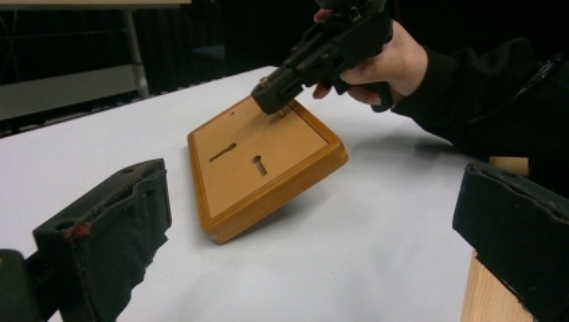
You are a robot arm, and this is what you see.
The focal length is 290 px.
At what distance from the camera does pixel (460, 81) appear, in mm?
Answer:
277 millimetres
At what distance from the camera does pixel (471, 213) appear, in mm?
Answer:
84 millimetres
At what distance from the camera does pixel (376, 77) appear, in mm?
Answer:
266 millimetres
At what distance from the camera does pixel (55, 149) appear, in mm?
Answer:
338 millimetres
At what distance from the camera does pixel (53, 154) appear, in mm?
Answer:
328 millimetres
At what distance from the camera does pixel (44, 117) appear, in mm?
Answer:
1587 millimetres
